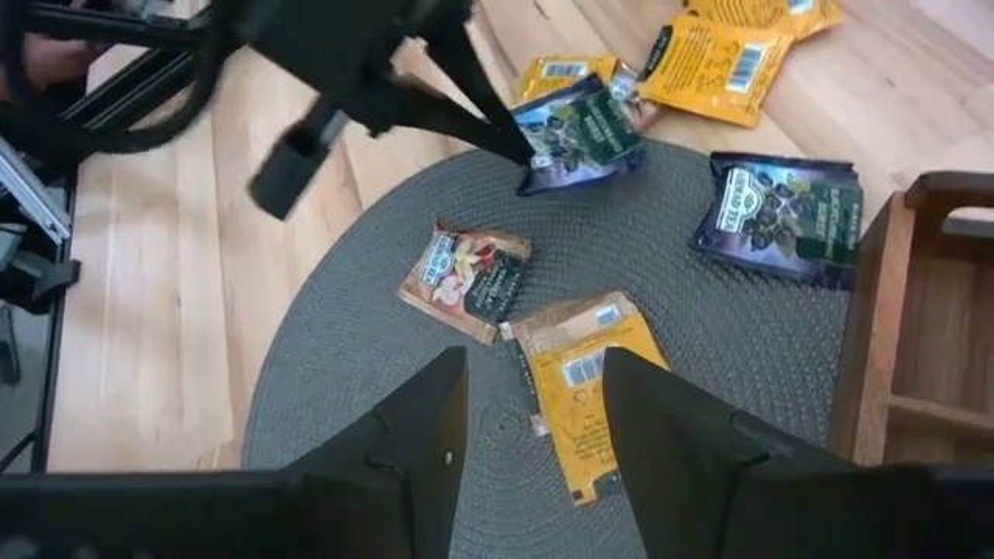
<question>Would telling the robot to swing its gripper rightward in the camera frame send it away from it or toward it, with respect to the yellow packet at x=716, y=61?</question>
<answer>toward it</answer>
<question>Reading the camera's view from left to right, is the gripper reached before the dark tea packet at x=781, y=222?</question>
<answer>yes</answer>
